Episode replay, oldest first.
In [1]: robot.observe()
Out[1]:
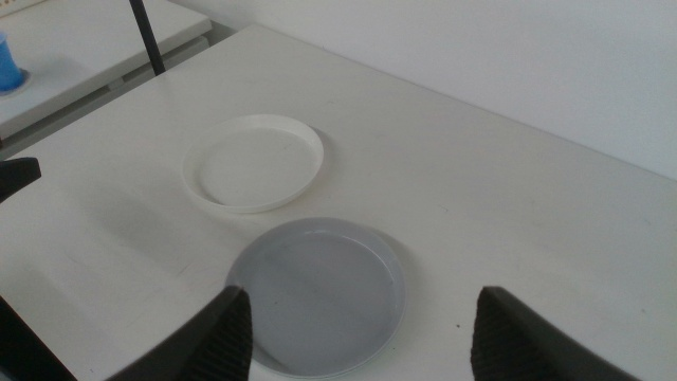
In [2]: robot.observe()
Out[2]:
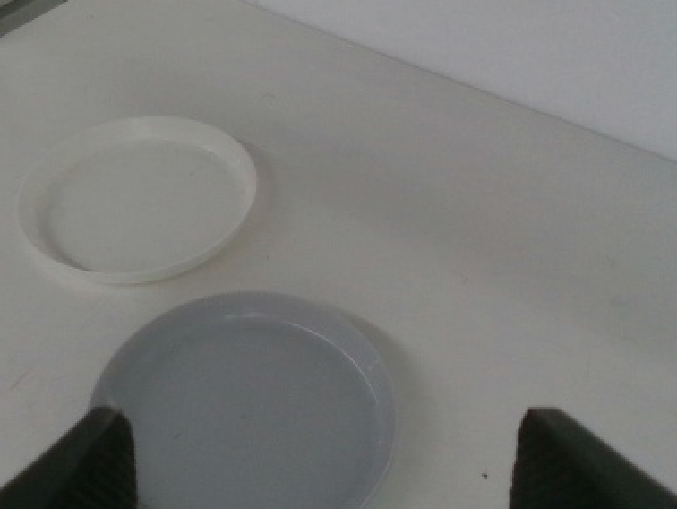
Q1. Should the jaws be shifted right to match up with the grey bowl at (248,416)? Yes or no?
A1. No

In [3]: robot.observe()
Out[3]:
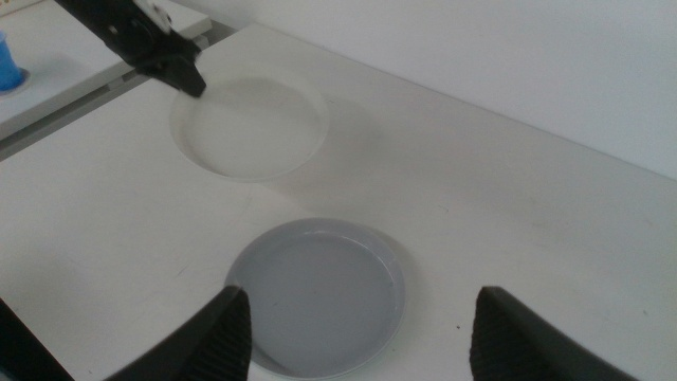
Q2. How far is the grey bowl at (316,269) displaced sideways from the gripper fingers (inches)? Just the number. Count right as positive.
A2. -1.3

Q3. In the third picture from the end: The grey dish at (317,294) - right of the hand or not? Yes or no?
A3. No

